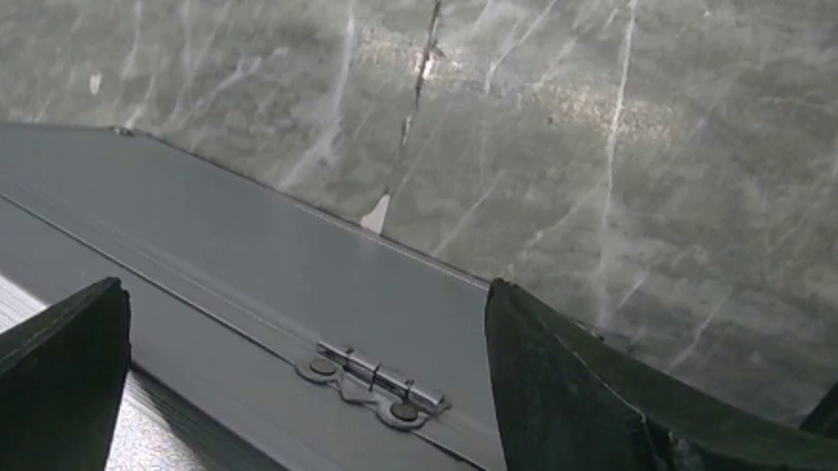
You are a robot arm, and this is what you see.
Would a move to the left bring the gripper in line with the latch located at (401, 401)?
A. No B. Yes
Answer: A.
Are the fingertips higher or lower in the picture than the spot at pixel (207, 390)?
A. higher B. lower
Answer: A.
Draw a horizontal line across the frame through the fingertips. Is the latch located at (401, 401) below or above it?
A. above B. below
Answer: B.
